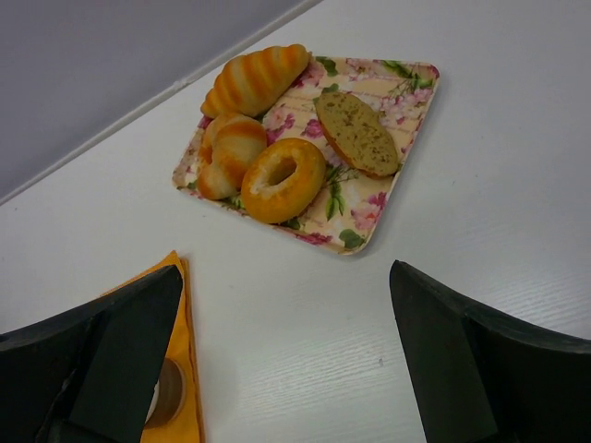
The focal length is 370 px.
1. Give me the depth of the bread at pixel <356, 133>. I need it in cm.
35.2 cm
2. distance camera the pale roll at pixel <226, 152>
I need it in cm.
40.2 cm
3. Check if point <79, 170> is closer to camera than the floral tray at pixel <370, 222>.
no
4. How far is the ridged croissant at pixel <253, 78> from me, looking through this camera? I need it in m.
0.428 m
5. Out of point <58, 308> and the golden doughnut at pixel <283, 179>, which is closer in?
the golden doughnut at pixel <283, 179>
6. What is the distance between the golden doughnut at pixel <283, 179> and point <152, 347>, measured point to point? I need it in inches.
11.2 in
